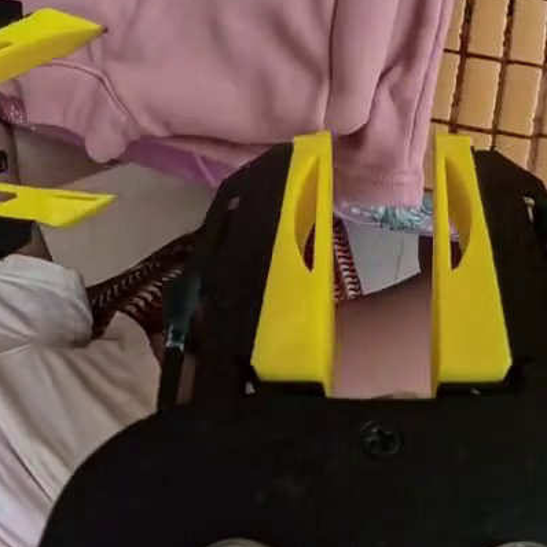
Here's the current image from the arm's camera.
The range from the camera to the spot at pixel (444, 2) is 14.2 cm.
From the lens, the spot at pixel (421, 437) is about 5.2 cm away.
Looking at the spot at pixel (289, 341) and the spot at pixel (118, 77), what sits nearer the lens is the spot at pixel (289, 341).
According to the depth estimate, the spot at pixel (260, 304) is 7.9 cm from the camera.
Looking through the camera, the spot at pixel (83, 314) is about 39.4 cm away.
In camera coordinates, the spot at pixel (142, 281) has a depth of 47.3 cm.
